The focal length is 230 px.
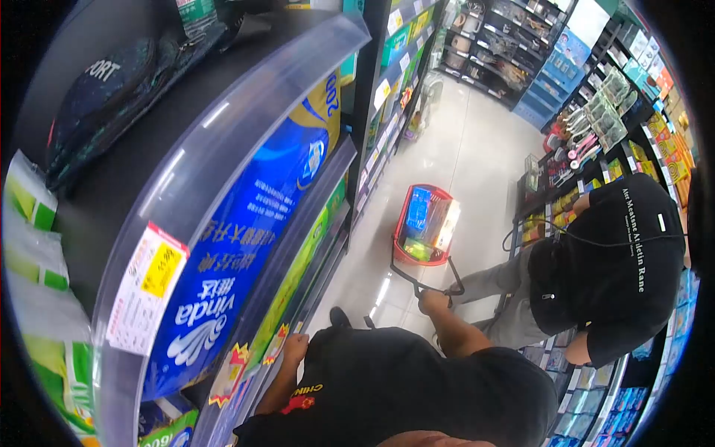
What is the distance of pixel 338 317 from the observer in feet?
4.26

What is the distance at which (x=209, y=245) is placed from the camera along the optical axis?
0.657 feet

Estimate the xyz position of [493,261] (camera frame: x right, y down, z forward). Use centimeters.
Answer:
(110.1, 32.0, 158.7)

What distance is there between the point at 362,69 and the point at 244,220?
290mm

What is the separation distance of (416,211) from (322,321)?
2.784ft

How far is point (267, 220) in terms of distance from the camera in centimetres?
30.9

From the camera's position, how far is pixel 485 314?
1453 mm

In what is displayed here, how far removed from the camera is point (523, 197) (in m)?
1.62

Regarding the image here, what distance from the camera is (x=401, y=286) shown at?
162.4 cm

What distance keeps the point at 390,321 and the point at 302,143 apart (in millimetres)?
1387

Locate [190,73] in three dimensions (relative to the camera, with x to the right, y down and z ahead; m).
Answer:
(-0.172, -0.154, 0.156)

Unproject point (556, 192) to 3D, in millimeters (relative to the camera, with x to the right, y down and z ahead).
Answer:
(1428, -201, 1153)

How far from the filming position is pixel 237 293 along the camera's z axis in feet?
0.96

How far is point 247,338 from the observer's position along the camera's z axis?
324 mm

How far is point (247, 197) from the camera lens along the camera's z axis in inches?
9.42
